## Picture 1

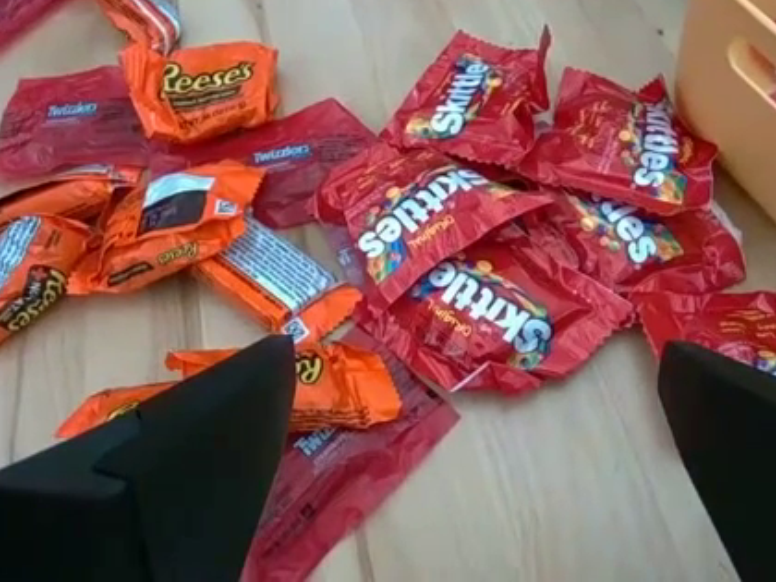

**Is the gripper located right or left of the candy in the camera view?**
left

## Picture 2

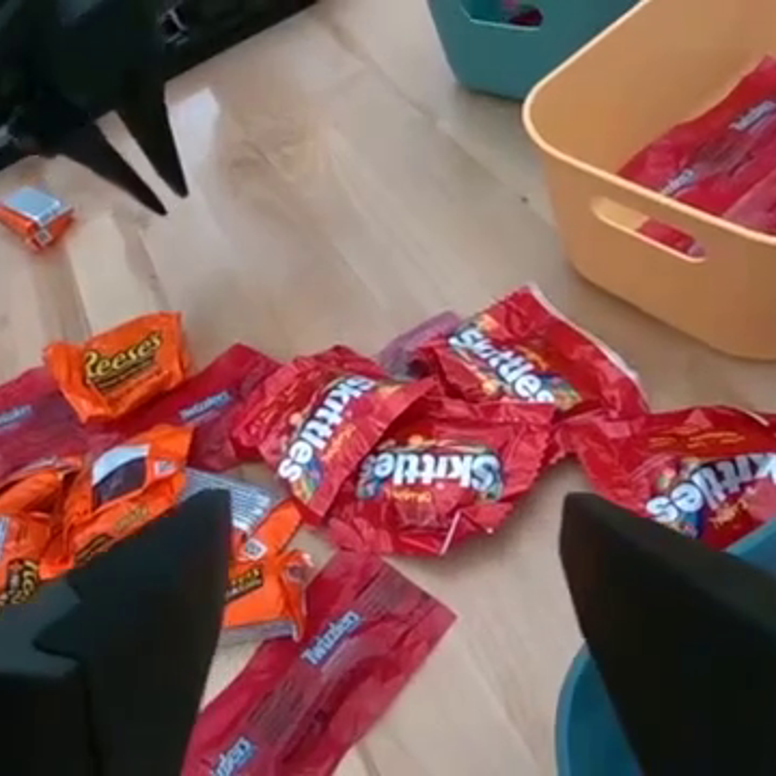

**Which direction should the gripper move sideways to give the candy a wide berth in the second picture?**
right

